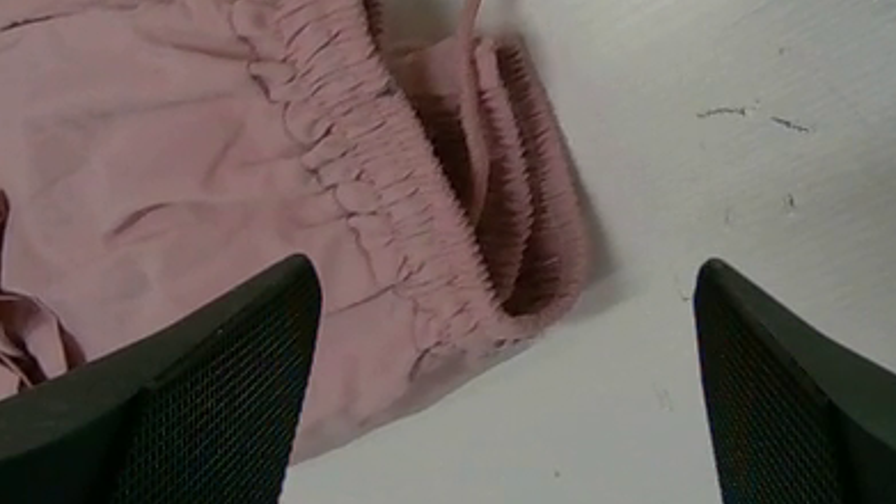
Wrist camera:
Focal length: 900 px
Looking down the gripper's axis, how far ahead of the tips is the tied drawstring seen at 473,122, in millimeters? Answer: approx. 116 millimeters
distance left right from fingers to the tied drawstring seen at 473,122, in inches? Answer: 0.7 inches left
